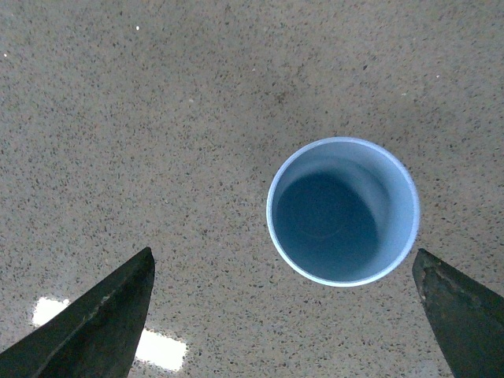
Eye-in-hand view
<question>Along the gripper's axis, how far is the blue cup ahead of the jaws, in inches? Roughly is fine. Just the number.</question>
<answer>6</answer>
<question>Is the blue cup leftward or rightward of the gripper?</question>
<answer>right</answer>
